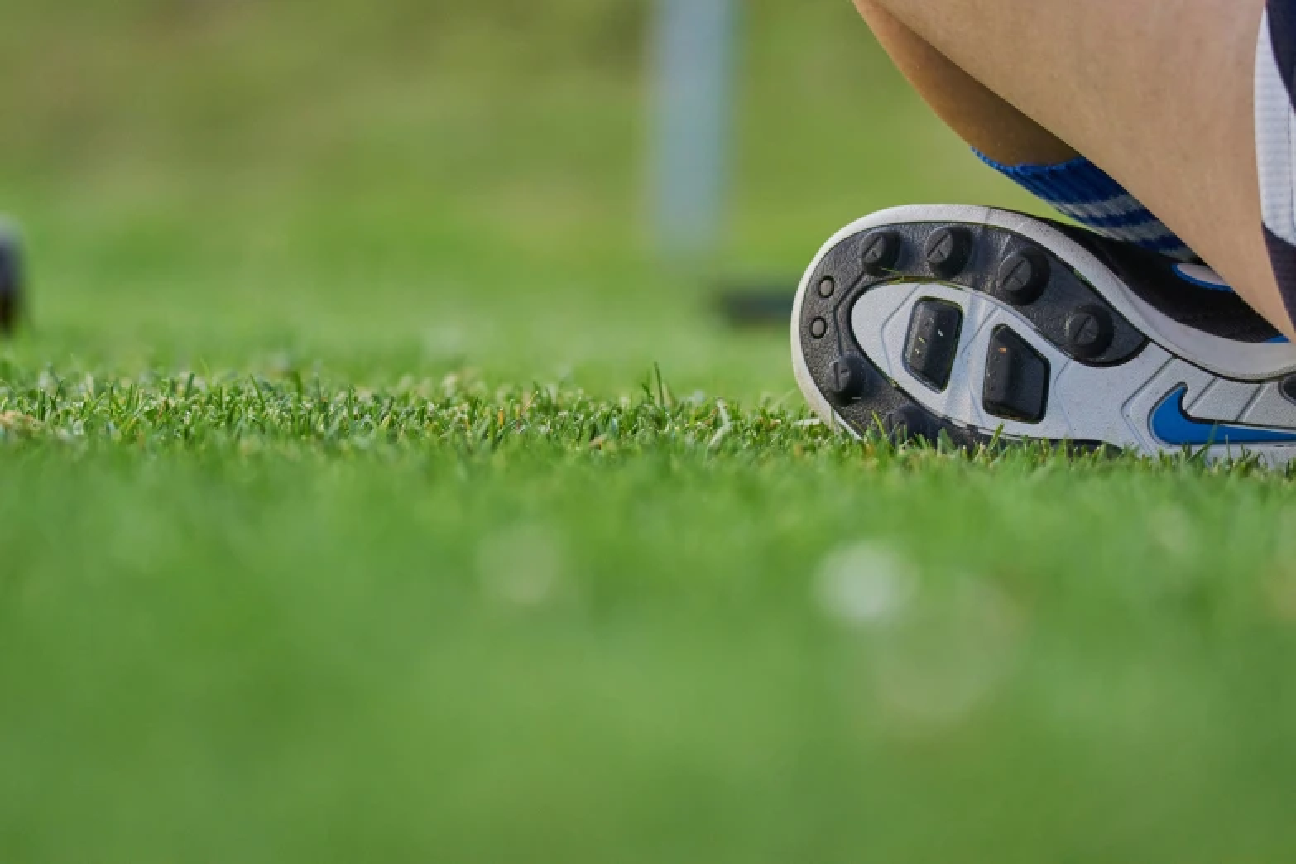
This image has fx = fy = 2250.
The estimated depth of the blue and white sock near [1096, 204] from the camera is 0.773 m.
